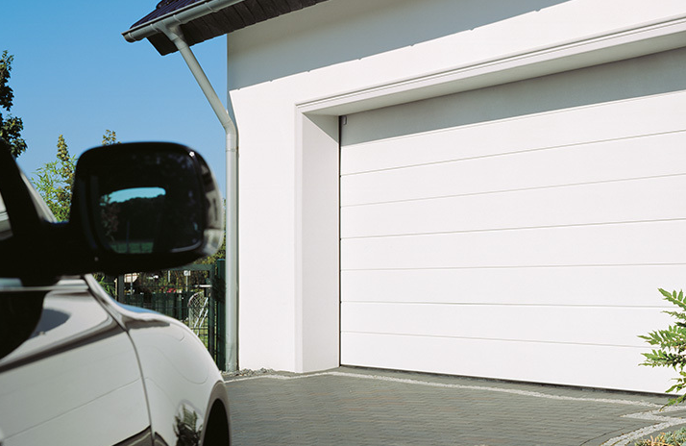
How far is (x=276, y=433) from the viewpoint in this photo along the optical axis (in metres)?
7.01

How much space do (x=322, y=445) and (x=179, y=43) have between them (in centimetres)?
644

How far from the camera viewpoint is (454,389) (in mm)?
8925

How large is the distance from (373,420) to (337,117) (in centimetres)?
459

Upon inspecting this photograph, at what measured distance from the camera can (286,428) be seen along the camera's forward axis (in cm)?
725

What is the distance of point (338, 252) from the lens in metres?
11.0

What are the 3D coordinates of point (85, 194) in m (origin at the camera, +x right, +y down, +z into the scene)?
(-0.39, -0.04, 1.40)

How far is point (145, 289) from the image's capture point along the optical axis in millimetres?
12079

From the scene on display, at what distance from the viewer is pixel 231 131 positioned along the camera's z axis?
11.4 m

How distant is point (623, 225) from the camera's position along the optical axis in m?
8.18

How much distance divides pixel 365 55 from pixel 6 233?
28.5 feet

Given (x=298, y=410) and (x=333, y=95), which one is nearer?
(x=298, y=410)

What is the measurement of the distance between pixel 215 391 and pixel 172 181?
106cm

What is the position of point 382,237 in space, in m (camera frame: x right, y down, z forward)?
(0.45, 0.17, 10.51)

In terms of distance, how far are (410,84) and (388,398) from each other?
3.18 metres

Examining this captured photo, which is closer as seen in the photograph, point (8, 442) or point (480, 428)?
point (8, 442)

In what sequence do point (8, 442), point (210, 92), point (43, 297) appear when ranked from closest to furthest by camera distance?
point (8, 442), point (43, 297), point (210, 92)

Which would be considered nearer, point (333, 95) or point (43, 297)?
point (43, 297)

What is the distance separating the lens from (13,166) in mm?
1597

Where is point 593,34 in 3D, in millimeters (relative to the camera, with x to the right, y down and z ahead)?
(2131, -1608, 7785)

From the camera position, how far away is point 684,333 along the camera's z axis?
5211 mm

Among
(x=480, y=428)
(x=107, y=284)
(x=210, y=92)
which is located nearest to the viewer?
(x=480, y=428)

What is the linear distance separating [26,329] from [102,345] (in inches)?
11.0
